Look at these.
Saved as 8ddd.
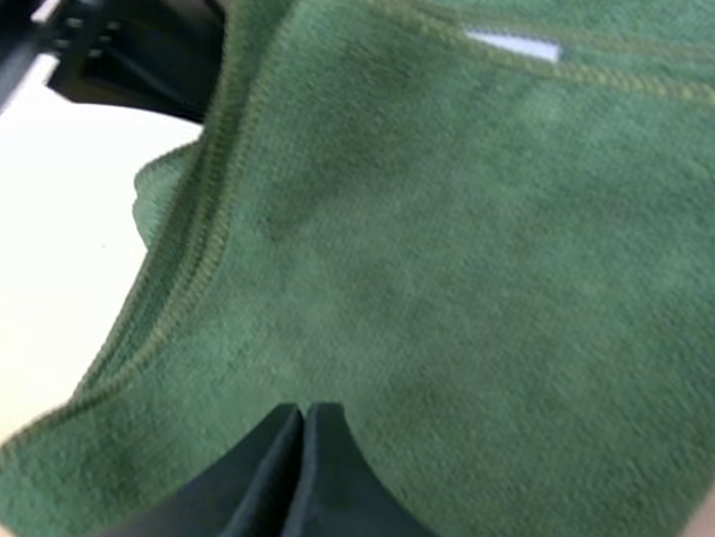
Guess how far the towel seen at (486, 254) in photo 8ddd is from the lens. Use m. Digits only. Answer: 0.152
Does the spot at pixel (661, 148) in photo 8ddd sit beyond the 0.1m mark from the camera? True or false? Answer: true
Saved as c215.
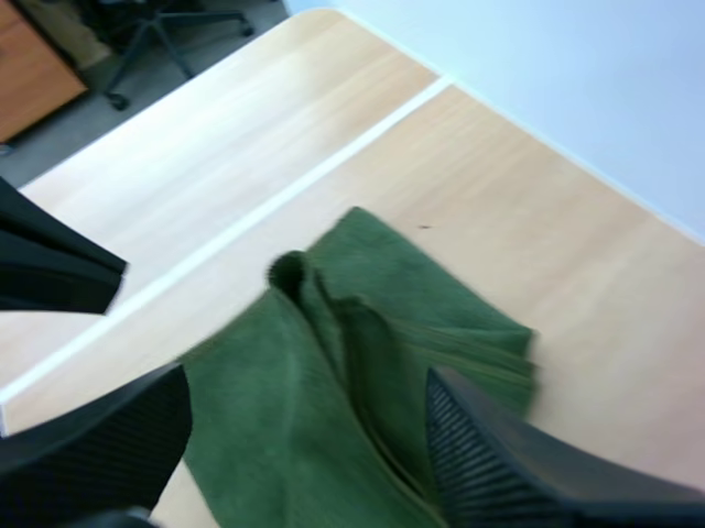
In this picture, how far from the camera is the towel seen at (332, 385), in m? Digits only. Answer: 0.241
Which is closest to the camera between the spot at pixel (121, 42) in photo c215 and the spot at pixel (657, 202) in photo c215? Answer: spot at pixel (657, 202) in photo c215
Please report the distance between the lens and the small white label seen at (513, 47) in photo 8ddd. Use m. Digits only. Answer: 0.168
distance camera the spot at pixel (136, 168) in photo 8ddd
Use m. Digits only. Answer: 0.249
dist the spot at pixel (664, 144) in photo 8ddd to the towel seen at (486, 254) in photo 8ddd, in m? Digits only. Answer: 0.052
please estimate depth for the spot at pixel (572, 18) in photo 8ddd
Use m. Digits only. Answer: 0.168
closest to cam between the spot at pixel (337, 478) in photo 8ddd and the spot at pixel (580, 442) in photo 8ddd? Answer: spot at pixel (337, 478) in photo 8ddd
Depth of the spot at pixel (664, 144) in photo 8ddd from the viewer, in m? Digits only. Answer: 0.142
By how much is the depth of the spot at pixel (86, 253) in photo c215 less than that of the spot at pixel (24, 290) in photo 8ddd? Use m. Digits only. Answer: 0.106
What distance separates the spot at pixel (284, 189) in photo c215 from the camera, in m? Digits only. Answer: 0.337
